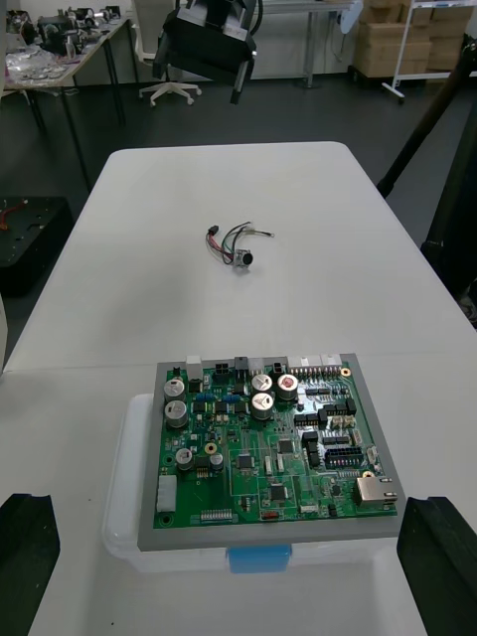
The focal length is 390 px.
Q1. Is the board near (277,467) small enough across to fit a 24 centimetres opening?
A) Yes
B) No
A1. A

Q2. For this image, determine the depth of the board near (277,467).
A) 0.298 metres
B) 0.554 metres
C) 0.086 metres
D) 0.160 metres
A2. A

